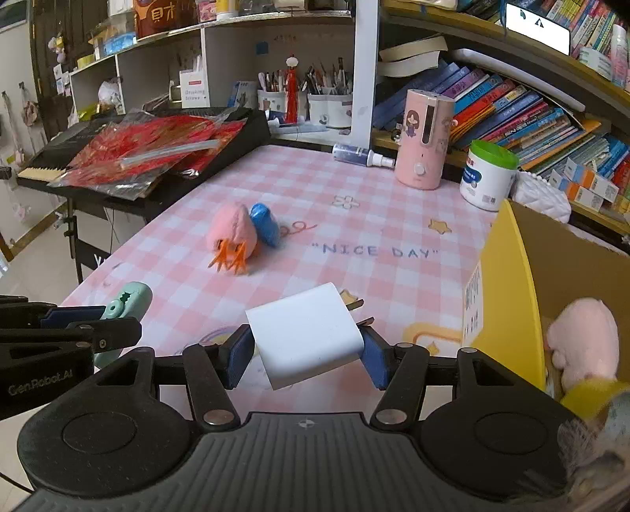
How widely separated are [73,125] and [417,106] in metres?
1.214

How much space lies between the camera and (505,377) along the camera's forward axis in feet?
0.212

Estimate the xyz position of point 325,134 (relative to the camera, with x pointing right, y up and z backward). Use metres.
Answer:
(0.050, 0.317, -0.681)

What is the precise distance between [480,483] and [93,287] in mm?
382

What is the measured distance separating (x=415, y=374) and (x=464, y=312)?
231 millimetres

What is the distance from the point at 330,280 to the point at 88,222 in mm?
2137

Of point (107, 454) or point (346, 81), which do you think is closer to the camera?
point (107, 454)

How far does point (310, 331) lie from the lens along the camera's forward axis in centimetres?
12.8

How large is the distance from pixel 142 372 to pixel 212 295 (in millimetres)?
225

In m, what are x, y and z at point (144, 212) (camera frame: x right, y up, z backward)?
(-0.272, 0.085, -0.442)

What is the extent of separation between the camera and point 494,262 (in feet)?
0.690

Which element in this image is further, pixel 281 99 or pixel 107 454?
pixel 281 99

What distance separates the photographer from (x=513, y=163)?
0.370 meters

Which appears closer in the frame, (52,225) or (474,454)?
(474,454)

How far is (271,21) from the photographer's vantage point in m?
0.560

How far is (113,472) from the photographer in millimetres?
34

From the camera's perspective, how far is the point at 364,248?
34.6 centimetres

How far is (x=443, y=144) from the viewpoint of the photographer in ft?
1.371

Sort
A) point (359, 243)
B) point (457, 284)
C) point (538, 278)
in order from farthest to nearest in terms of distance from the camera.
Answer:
point (359, 243), point (457, 284), point (538, 278)

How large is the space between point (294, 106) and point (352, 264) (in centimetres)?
39.3

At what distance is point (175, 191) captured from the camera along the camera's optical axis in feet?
1.425

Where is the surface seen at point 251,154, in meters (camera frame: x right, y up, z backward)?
(-0.111, 0.224, -0.577)

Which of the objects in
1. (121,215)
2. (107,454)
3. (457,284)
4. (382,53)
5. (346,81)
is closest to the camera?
(107,454)
